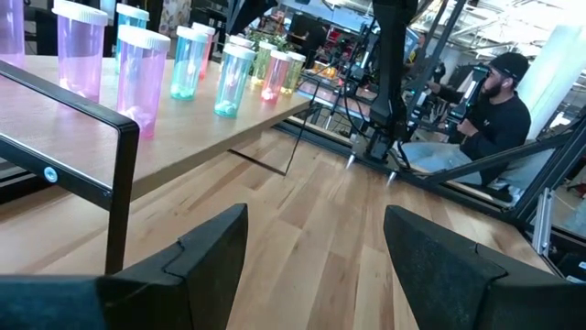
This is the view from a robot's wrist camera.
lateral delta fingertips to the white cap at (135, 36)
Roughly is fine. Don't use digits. Left ten centimetres
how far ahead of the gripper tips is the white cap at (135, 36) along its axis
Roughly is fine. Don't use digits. Eight centimetres
